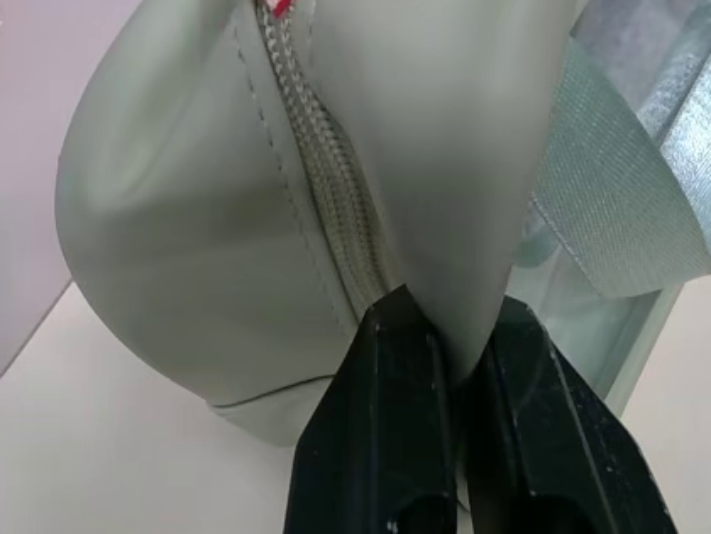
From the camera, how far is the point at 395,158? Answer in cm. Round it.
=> Around 7 centimetres.
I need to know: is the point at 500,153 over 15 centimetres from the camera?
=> Nope.
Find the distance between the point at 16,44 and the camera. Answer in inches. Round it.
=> Around 15 inches.
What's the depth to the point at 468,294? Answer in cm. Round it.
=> Around 7 centimetres.
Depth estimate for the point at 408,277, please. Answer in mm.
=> Around 80 millimetres.
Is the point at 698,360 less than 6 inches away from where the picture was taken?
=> Nope.
